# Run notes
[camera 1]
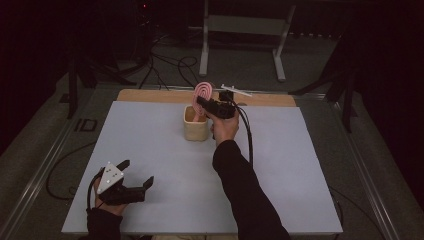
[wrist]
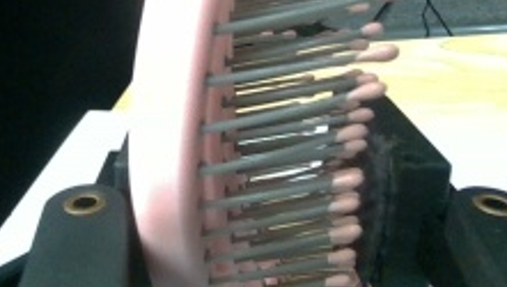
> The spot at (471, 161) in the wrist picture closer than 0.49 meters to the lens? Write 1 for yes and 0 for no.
1
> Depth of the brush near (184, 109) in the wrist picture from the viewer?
0.066 meters
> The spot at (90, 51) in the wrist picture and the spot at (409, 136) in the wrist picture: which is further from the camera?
The spot at (90, 51) in the wrist picture
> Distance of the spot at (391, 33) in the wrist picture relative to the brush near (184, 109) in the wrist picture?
1.325 meters
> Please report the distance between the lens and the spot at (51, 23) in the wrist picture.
1.116 meters
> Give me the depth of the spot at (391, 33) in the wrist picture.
1.309 meters
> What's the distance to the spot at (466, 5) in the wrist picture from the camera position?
1.242 meters
